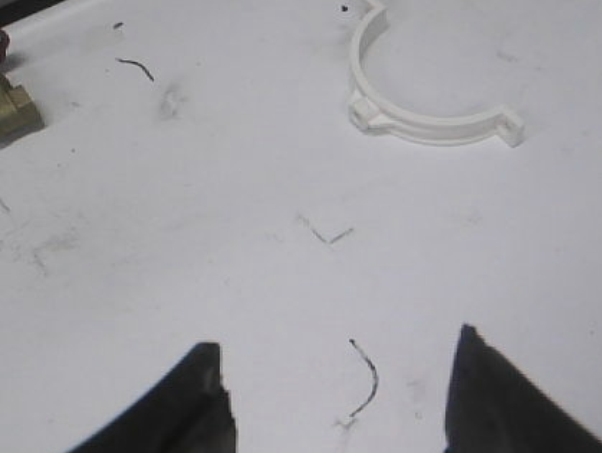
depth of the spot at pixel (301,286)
393 millimetres
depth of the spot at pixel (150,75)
484 millimetres
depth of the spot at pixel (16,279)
408 millimetres
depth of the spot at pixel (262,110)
462 millimetres
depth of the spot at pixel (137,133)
459 millimetres
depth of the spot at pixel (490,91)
458 millimetres
